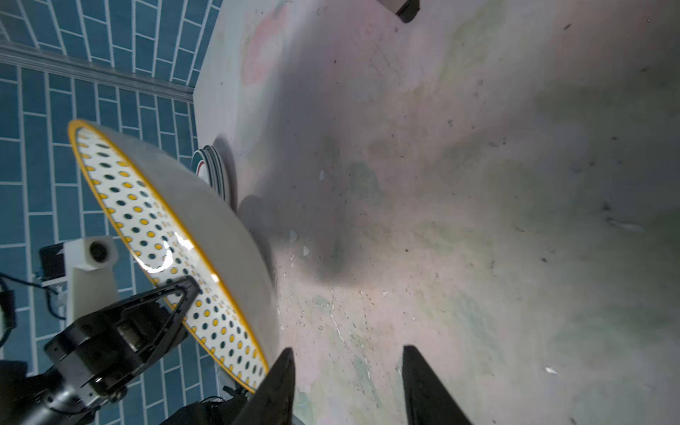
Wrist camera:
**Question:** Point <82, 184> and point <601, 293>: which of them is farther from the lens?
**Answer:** point <82, 184>

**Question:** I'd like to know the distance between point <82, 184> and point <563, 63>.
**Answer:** 88.4 cm

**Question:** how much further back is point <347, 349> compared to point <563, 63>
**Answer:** 13.9 cm

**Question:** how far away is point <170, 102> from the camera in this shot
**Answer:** 72.7 cm

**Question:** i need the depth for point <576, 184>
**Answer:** 11.7 cm

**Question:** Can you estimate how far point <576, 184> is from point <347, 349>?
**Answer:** 23.0 cm

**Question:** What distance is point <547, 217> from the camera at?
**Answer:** 12.6 cm

